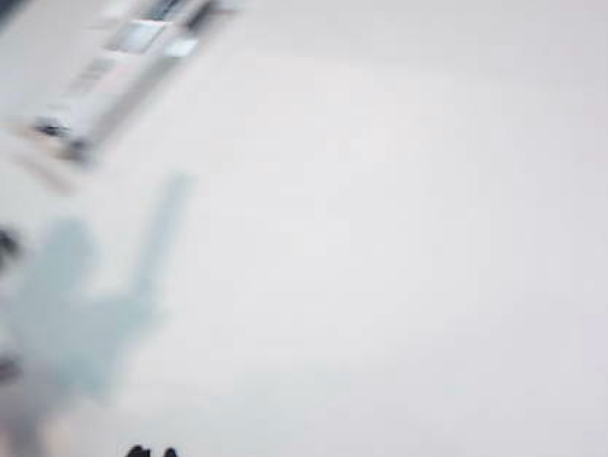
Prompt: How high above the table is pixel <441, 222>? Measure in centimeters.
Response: roughly 0.0 cm

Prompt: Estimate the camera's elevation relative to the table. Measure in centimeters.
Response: roughly 19.7 cm

